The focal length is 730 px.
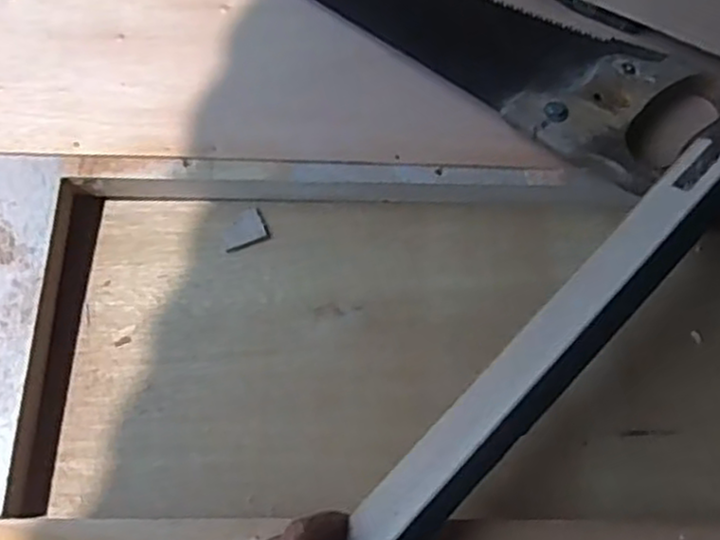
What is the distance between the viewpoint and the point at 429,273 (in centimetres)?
51.8

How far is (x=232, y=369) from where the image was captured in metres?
0.500

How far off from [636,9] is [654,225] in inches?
8.09

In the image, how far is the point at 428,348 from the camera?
0.502m

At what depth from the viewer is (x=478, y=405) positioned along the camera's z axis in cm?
41.0

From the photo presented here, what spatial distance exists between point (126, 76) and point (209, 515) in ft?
1.028

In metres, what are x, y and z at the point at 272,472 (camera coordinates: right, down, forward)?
(-0.055, 0.130, 0.472)

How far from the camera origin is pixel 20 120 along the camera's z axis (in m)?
0.534

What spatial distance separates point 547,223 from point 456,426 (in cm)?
18.7

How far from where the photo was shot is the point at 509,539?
1.405ft

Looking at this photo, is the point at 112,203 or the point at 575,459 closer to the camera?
the point at 575,459

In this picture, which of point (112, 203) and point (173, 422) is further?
point (112, 203)

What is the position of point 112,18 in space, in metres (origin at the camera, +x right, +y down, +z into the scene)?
(-0.183, -0.187, 0.560)

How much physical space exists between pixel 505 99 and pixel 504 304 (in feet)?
0.476

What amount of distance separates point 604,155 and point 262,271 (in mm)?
250

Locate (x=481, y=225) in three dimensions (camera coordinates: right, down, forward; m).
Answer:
(0.090, -0.032, 0.528)

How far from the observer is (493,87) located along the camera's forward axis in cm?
51.8

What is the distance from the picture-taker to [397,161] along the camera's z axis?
20.28 inches

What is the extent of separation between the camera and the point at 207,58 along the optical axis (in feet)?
1.800

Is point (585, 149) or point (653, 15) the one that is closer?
point (585, 149)

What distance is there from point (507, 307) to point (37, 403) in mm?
315
